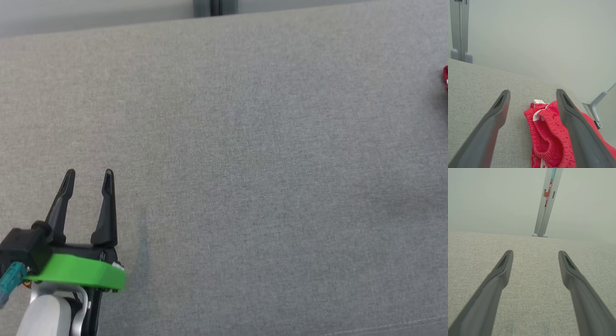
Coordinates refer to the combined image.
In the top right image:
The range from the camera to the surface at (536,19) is 0.521 m.
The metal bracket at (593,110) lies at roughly 0.918 m from the camera.
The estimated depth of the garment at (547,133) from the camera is 0.194 m.
